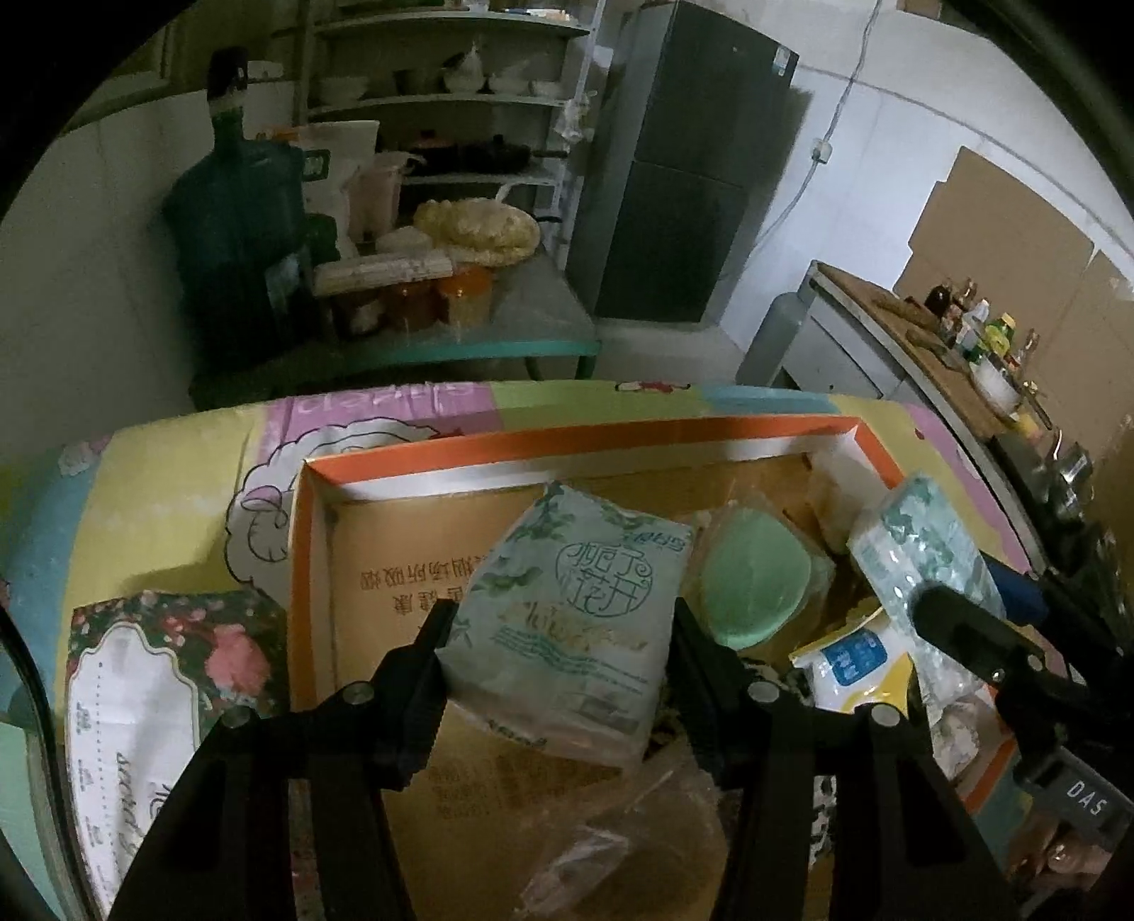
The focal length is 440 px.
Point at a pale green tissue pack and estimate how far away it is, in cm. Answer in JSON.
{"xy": [568, 624], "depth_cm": 10.0}
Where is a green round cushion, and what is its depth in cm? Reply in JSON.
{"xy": [755, 589], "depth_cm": 13.6}
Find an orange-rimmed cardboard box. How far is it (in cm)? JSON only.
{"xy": [312, 567], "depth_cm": 12.9}
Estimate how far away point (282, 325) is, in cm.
60.8
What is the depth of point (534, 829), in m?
0.106
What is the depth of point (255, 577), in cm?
13.9
